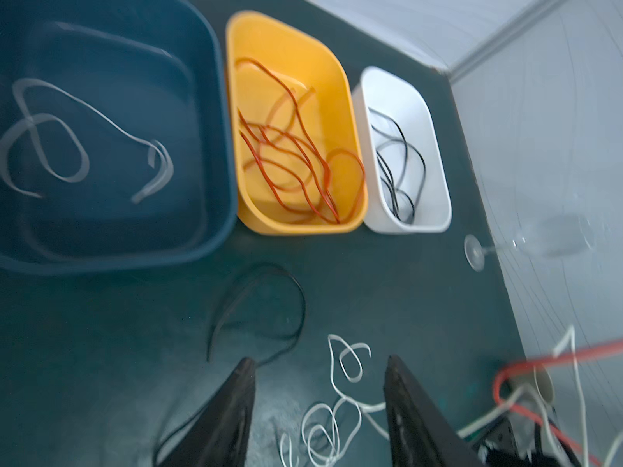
shift to point the fingers at the yellow bin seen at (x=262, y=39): Left 2.6 inches, up 5.3 inches
wrist-cam gripper alignment to the blue plastic tub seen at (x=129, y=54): Left 7.6 inches, up 4.5 inches
the blue plastic tub depth along approach from the fingertips: 10.2 inches
axial distance tip to the yellow bin: 12.9 inches
